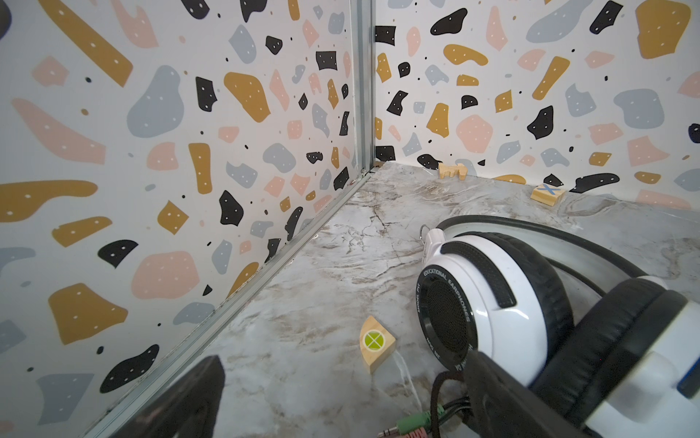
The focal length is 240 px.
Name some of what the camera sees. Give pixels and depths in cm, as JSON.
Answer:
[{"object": "wedge", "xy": [377, 344], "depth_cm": 19.9}]

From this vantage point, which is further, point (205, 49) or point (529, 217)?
point (529, 217)

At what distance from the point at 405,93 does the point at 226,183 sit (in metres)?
0.348

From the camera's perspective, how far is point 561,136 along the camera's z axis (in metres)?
0.371

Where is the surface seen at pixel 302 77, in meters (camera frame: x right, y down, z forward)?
(-0.061, -0.205, 0.352)

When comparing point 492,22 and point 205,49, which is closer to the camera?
point 205,49

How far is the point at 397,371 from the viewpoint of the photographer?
195mm

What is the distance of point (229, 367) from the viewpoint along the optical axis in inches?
8.22

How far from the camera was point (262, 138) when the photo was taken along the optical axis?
0.318m

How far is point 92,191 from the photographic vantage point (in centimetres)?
19.4

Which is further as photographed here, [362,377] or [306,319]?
[306,319]

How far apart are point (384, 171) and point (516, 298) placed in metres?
0.364

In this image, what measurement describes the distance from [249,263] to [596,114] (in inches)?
20.49

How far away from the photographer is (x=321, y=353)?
0.695 feet

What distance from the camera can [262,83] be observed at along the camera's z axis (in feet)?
0.985

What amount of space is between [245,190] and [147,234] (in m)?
0.113

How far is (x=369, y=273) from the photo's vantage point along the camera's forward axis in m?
0.275

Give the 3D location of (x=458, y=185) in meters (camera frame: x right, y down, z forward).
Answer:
(0.188, -0.069, 0.405)
